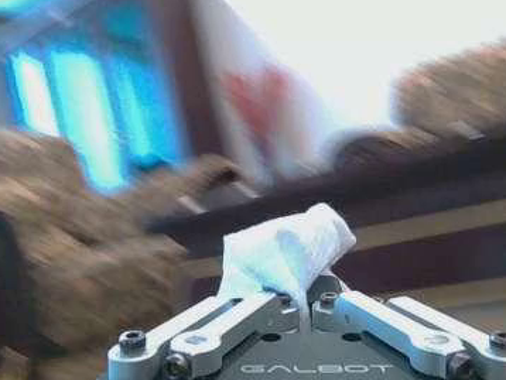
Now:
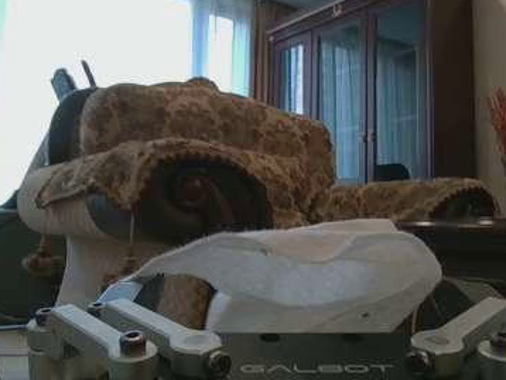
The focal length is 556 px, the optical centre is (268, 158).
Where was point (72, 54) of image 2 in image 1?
out of view
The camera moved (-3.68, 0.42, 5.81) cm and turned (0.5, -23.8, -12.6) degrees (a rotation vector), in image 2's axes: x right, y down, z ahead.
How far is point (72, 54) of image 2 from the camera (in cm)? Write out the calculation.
In image 1: out of view, so can't triangulate
Estimated depth: about 366.2 cm
